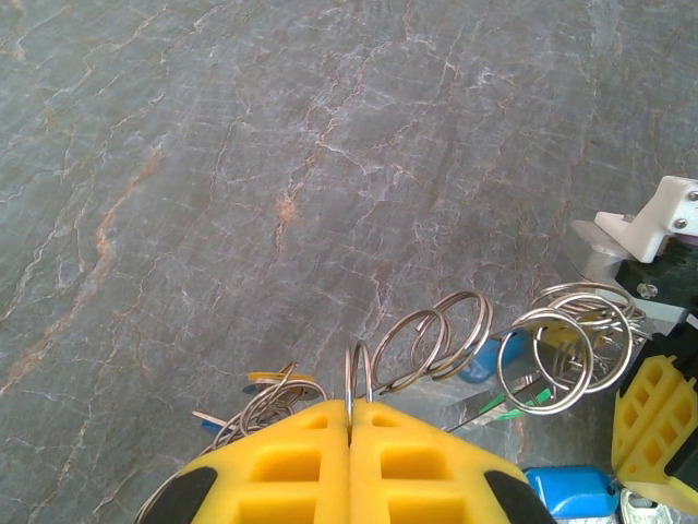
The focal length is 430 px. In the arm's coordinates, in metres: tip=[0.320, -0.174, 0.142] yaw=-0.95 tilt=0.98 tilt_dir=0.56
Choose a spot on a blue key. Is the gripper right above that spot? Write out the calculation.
Blue key: pixel (575, 491)
Going straight down, the gripper lands at: (329, 470)
Error right in the picture ≈ 0.118 m
Error up in the picture ≈ -0.009 m
Picture right, in the arm's axes = (cos(yaw), sin(yaw)) = (cos(-0.95), sin(-0.95)) = (0.582, -0.813)
Picture up, in the arm's axes = (-sin(yaw), cos(yaw)) = (0.813, 0.582)
Move = error right × picture right + error up × picture up = 0.118 × (0.582, -0.813) + (-0.009) × (0.813, 0.582) = (0.061, -0.101) m
Goal = tip + move = (0.320, -0.174) + (0.061, -0.101) = (0.381, -0.275) m
Length of the move = √(0.061² + (-0.101)²) = 0.118 m
Lined up (within 0.02 m)? 0.118 ≥ 0.02, so no
